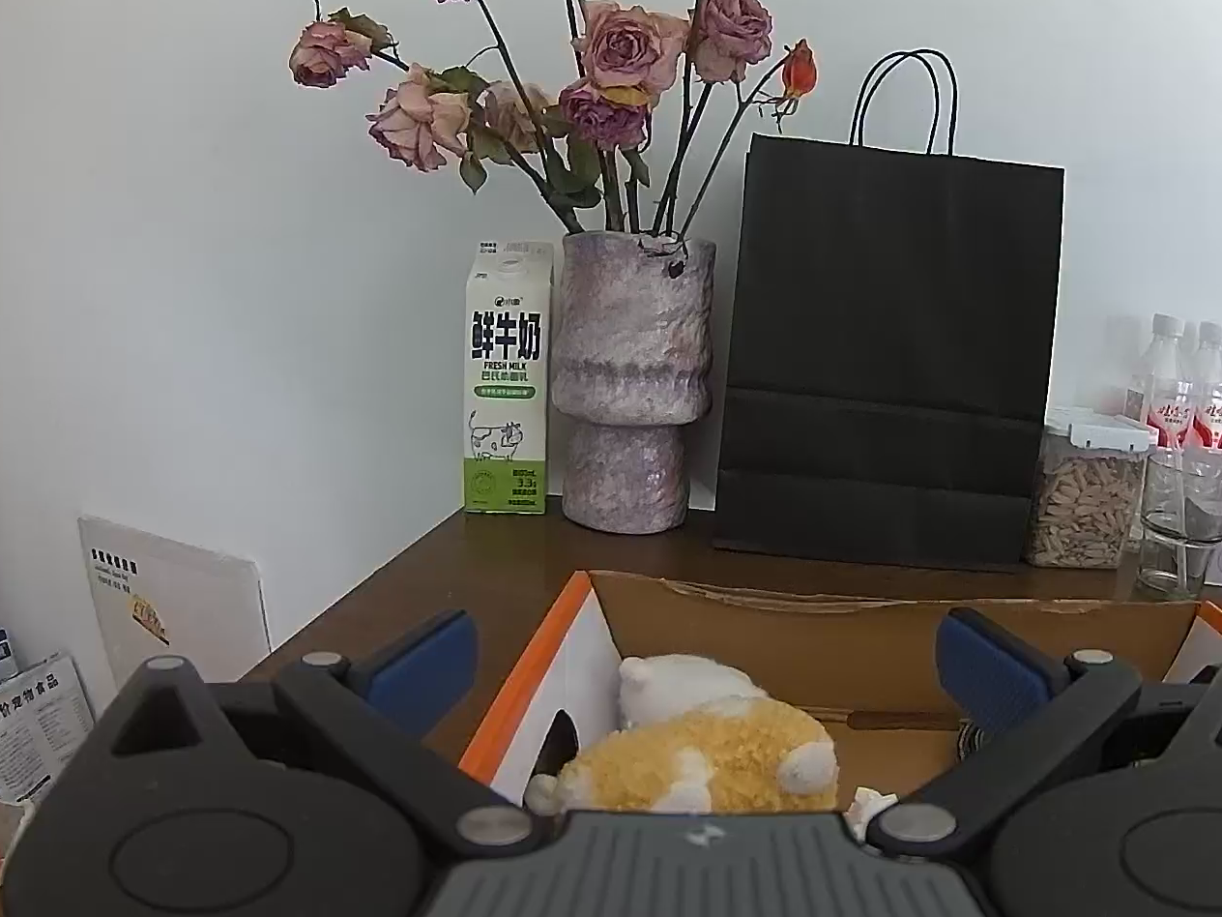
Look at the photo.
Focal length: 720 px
How long is the green-and-white carton, measured along its longest visible side? No need to be exact. Write numbers in words.

nine inches

Say the depth of the green-and-white carton. No need to be exact. Write numbers in words.

twenty-three inches

Distance of the yellow-and-white plush toy from the lens? No need to be exact. Write numbers in words.

nine inches

